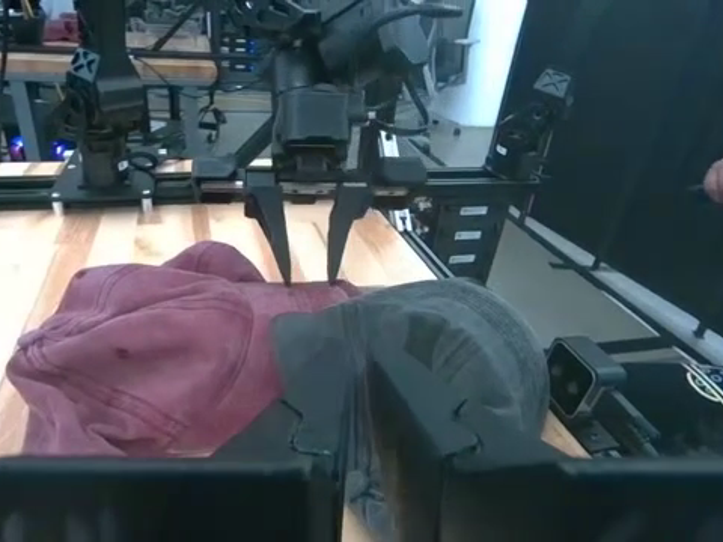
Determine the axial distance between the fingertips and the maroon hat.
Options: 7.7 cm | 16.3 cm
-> 16.3 cm
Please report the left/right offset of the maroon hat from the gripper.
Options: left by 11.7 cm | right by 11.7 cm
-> left by 11.7 cm
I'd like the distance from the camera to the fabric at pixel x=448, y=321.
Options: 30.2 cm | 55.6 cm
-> 30.2 cm
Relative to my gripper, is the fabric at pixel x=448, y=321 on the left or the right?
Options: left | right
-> right
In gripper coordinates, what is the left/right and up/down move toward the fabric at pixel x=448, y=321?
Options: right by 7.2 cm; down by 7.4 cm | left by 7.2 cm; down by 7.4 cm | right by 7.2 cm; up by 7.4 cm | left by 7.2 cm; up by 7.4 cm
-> right by 7.2 cm; down by 7.4 cm
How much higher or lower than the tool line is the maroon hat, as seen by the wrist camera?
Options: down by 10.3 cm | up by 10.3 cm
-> down by 10.3 cm
